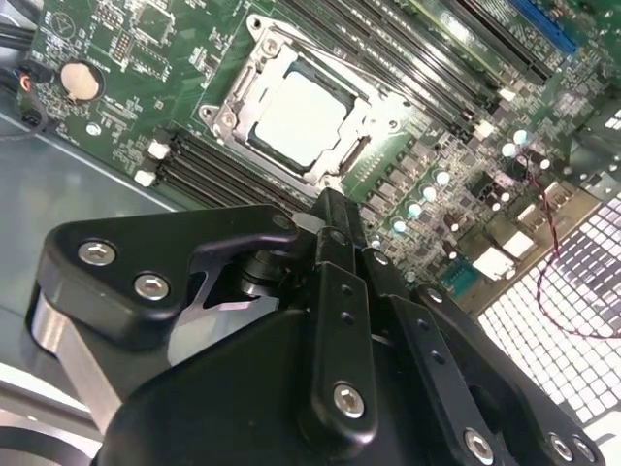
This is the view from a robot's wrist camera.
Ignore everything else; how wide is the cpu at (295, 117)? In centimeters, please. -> 4.3 cm
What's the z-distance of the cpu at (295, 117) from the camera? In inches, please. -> 8.7 in
